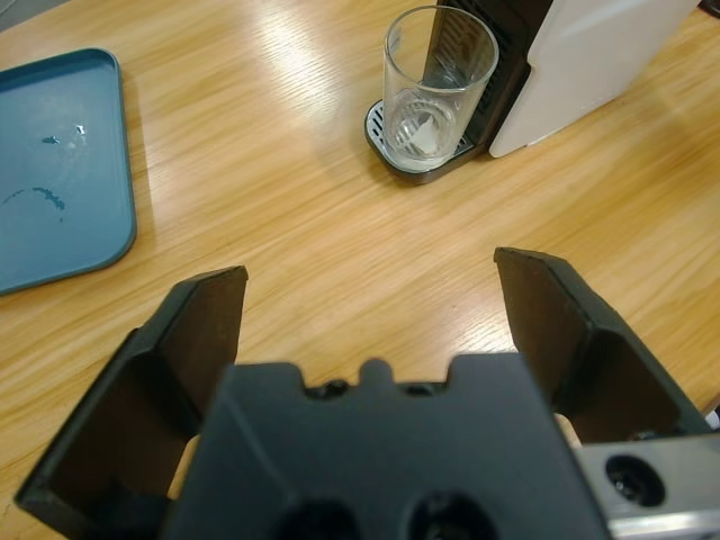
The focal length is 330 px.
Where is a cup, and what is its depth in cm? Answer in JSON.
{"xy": [441, 51], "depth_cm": 25.8}
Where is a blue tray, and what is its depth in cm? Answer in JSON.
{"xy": [65, 182], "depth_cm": 28.9}
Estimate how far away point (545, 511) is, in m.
0.039
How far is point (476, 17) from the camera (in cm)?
21.2
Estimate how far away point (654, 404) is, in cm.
6.3
